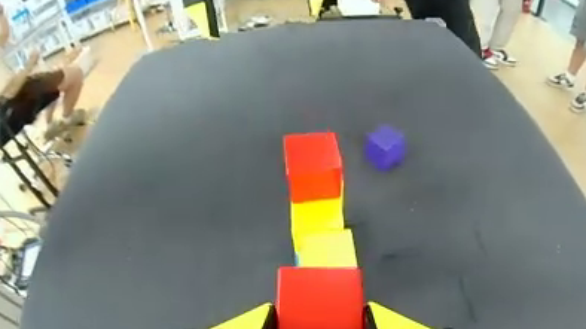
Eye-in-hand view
**If objects were handed over in order from the top of the image to the bottom, which of the red cube near <313, 158> or the yellow cube near <326, 249> would be handed over last?
(A) the red cube (B) the yellow cube**
B

**If a depth cutoff kept only the closer of the red cube near <313, 158> and the purple cube near <385, 148>, would the red cube near <313, 158> be kept?
(A) no (B) yes**
B

**Suppose the gripper picks items starting from the bottom of the frame and working up. Which of the purple cube near <385, 148> or the yellow cube near <326, 249> does it pick second?
(A) the purple cube (B) the yellow cube**
A

